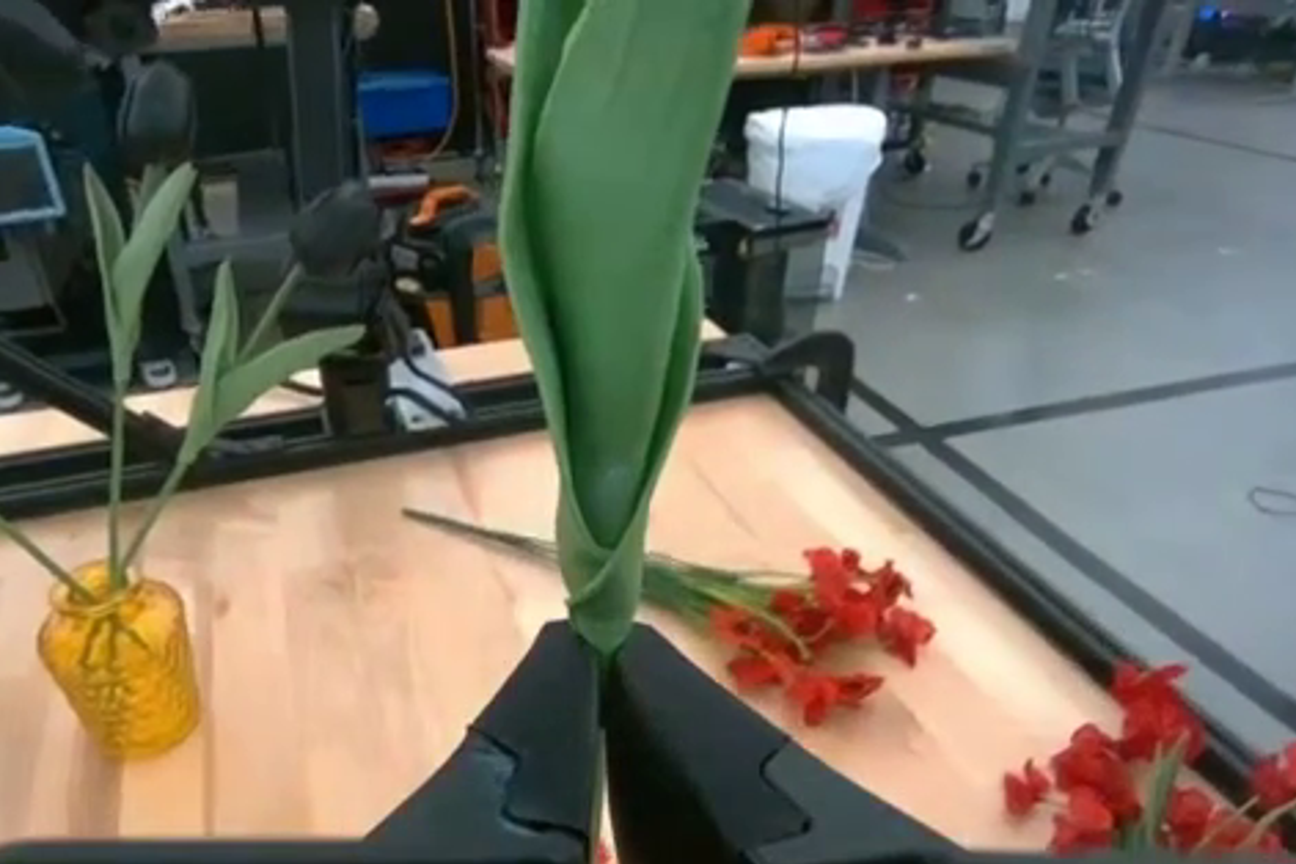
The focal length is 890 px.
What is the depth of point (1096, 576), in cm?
185.9
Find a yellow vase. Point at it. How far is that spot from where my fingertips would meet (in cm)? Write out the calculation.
Where the fingertips would meet: pixel (609, 650), depth ≈ 10.9 cm
Yellow vase: pixel (116, 645), depth ≈ 44.3 cm
Forward = object depth − fingertip depth = 44.3 − 10.9 = 33.4 cm
Right of the fingertips ≈ -21.4 cm
Down from the fingertips ≈ 5.5 cm
Total distance = √(forward² + right² + down²) = √(33.4² + (-21.4)² + 5.5²) = 40.0 cm
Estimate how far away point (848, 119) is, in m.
2.79
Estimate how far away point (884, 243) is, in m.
3.46
